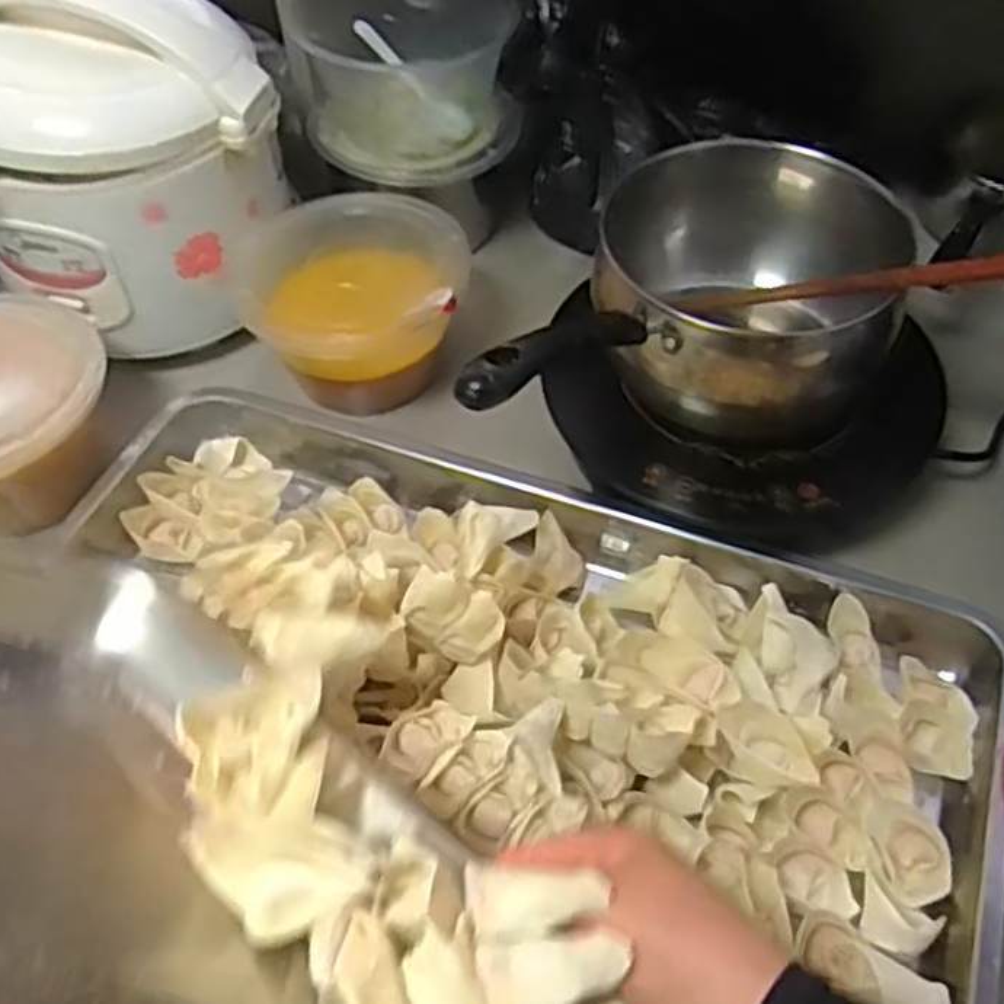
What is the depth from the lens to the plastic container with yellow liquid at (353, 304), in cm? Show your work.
Edge pixels: (234, 278), (469, 278)
Physical span parallel to the image plane ≈ 18.1 cm
Span in pixels = 469 - 234 = 235 px
Focal length ≈ 1000 px
Depth = focal length × physical span / span in pixels = 1000 × 18.1 / 235 = 77.0 cm
